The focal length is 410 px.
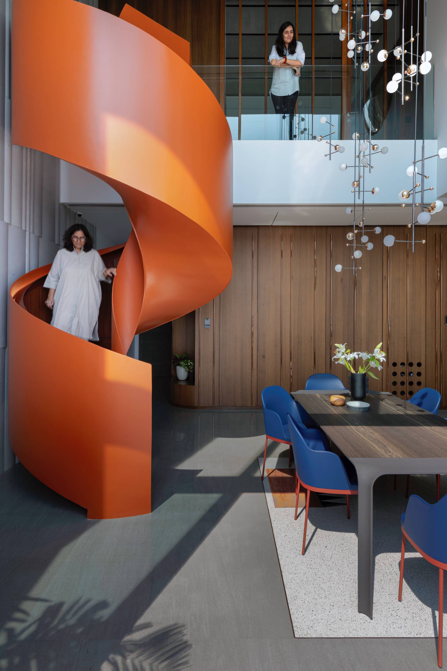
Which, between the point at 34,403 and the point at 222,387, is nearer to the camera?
the point at 34,403

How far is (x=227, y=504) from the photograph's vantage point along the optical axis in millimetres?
3262

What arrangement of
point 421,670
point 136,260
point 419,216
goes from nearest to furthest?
point 421,670
point 419,216
point 136,260

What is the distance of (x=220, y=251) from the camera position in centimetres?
346

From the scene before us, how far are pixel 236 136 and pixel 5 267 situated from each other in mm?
3110

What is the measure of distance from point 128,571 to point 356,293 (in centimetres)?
533

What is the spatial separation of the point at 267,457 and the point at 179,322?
3.50 m

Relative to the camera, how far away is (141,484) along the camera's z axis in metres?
3.03

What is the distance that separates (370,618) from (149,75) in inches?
143

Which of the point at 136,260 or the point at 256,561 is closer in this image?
the point at 256,561

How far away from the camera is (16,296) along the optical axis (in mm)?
3557

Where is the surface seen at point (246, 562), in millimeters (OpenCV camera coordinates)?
(142, 1375, 2508)

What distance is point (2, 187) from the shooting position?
3.67 m

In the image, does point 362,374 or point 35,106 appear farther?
point 362,374

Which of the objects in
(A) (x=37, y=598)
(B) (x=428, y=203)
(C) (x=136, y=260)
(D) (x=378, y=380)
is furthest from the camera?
(D) (x=378, y=380)

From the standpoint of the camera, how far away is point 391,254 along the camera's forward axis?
6.54 meters

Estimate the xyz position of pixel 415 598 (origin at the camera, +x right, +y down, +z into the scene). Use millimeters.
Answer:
(1007, 1375, 2162)

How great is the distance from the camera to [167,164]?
3002 mm

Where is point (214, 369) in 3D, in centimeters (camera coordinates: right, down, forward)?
(-14, 54, 658)

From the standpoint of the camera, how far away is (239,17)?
6.62 meters

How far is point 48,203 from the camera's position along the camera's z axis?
4.67 meters

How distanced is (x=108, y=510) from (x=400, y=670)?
2028 millimetres

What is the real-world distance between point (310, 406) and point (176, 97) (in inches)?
103
